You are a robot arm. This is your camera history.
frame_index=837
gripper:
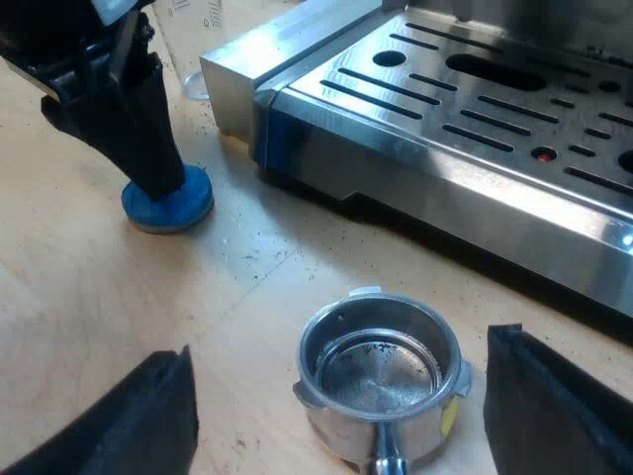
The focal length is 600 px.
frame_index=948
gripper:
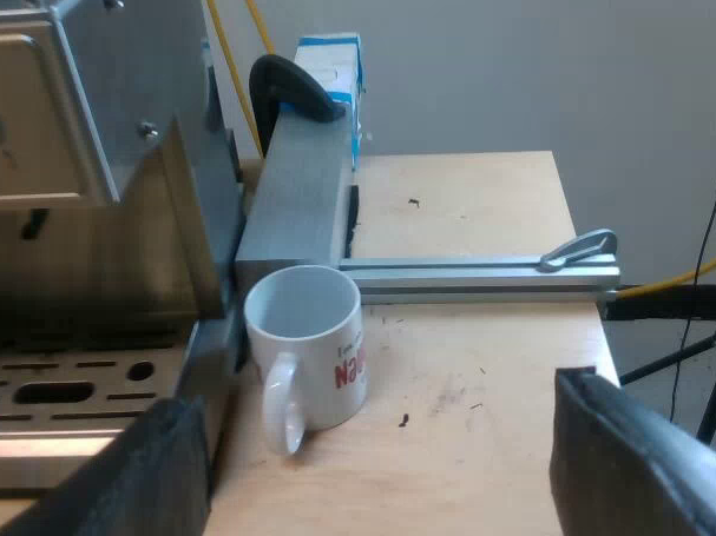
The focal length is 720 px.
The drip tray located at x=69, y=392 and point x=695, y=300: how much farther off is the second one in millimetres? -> 1208mm
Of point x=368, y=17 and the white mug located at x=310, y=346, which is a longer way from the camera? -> point x=368, y=17
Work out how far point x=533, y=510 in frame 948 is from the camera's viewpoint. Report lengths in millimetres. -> 470mm
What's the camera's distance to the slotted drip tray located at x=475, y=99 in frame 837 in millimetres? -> 307mm
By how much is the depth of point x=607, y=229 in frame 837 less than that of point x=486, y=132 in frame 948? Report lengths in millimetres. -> 1263mm
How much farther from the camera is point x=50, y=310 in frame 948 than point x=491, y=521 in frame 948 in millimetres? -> 101mm
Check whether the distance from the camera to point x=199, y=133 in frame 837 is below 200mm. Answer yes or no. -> no
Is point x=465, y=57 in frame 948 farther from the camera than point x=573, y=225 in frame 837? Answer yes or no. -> yes
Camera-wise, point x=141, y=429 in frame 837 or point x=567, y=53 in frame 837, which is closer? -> point x=141, y=429 in frame 837
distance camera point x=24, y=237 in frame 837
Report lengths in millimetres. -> 349mm
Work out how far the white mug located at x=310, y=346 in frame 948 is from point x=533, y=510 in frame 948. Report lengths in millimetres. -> 180mm
